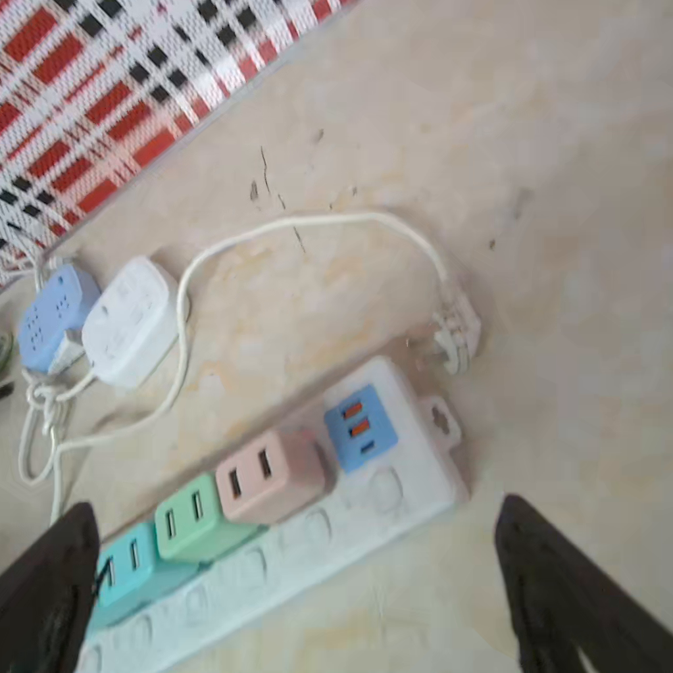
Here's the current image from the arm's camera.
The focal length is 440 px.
Question: Sweeping your eyes across this photo in one direction, from which side, left or right, should you start so that the white socket block at x=132, y=328 is seen before the white power strip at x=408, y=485?
[1] right [2] left
Answer: [2] left

Question: Were the photo reflected across its horizontal midline, where would the white socket block at x=132, y=328 end up, left or right?
[1] right [2] left
Answer: [2] left

Question: If you spun the picture half a turn, which of the white socket block at x=132, y=328 or the white power strip would sit lower in the frame?
[1] the white socket block [2] the white power strip
Answer: [1] the white socket block

